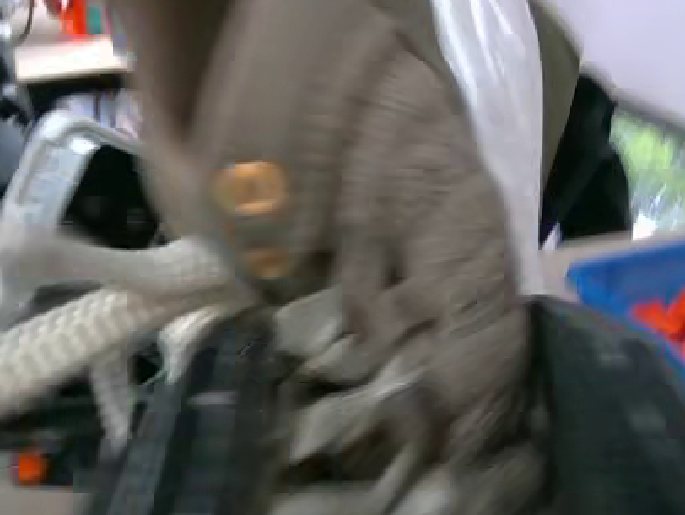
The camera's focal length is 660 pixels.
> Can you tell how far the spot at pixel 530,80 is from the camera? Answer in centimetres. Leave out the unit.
12.5
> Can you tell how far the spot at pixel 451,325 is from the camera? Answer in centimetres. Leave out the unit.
8.2
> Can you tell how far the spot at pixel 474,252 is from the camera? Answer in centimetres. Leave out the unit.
8.3
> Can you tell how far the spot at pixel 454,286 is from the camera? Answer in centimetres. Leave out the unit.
8.2
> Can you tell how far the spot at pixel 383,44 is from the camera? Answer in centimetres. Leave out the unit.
8.0
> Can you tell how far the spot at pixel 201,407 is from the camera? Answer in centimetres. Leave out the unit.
7.3
